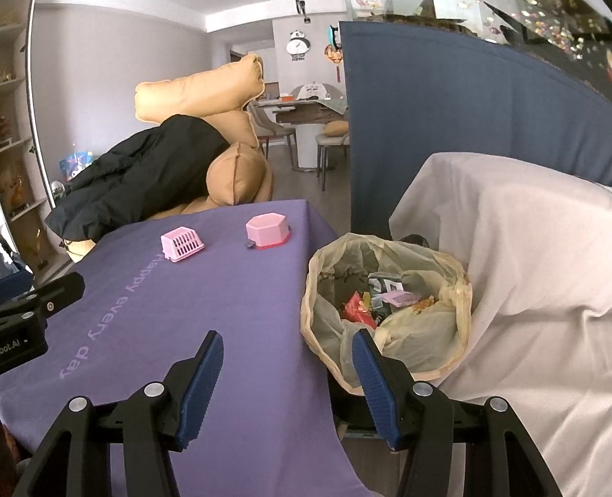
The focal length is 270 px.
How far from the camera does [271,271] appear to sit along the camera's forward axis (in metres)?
0.361

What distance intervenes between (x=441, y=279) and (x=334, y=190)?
6.995 feet

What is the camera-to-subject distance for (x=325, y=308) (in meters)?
0.306

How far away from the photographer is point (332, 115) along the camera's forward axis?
253.8 centimetres

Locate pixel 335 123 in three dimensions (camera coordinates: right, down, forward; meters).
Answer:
(0.275, -1.115, 2.272)

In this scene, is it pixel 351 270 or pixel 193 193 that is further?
pixel 193 193

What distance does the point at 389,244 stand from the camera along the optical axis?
1.418ft

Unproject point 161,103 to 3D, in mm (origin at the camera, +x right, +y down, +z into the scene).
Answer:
(-646, -684, 1013)

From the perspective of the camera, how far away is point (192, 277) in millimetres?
368

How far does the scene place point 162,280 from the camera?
37.0 cm

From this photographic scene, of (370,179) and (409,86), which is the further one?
(370,179)

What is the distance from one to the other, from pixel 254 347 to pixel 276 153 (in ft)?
13.453

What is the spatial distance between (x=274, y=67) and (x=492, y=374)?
16.603 feet

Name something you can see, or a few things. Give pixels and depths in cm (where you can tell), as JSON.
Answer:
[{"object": "yellowish plastic trash bag", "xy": [390, 305], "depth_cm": 35.0}, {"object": "blue partition", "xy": [441, 124], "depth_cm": 45.9}, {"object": "purple-covered table", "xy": [216, 324]}, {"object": "grey-draped seat", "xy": [531, 302]}]

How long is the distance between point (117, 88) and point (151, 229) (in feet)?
8.565

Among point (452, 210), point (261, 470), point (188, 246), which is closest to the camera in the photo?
point (261, 470)

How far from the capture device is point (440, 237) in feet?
1.329

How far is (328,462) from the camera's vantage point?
0.179 meters
